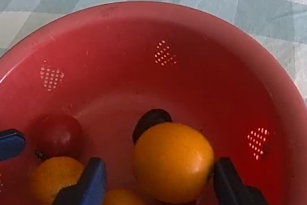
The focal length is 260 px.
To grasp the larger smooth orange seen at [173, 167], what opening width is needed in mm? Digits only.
36

